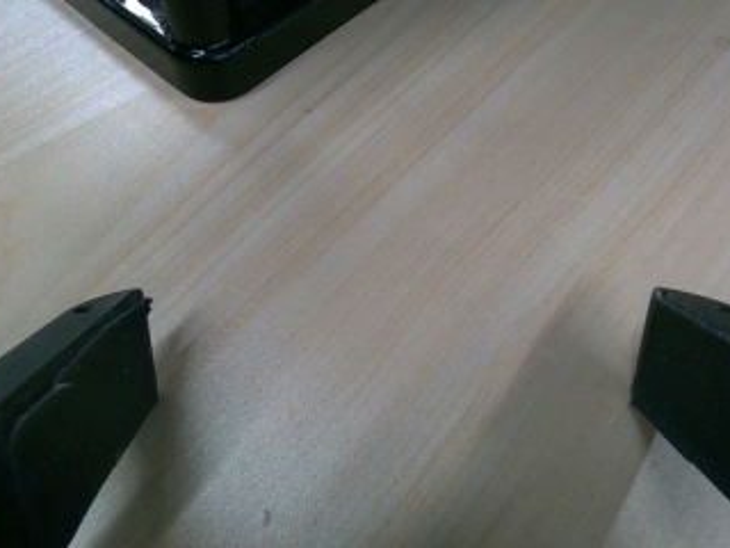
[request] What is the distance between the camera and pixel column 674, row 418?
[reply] 0.08 m
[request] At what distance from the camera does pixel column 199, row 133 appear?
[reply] 0.12 m
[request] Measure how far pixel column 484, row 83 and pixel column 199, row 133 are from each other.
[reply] 0.08 m
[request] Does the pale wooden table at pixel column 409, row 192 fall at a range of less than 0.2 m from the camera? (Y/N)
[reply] Y
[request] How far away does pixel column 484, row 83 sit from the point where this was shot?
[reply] 0.14 m
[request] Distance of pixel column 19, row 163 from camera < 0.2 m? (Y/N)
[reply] Y
